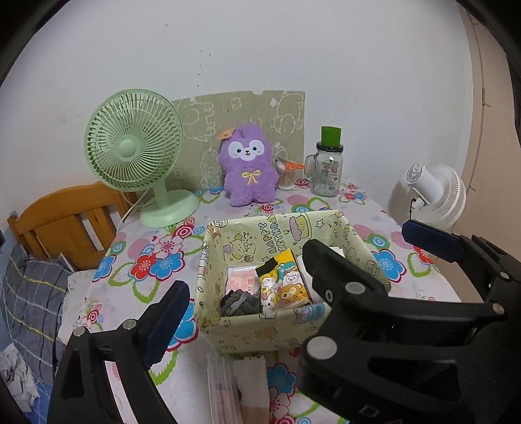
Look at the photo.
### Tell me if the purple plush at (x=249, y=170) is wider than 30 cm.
no

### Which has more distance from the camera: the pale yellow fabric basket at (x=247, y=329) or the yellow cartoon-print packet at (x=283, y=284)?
yellow cartoon-print packet

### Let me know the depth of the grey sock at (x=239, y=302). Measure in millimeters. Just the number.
219

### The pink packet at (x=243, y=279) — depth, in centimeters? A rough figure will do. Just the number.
29

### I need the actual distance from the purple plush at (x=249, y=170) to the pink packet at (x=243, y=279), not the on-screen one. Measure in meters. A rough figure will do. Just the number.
0.28

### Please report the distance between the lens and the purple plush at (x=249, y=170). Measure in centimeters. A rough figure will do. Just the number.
47

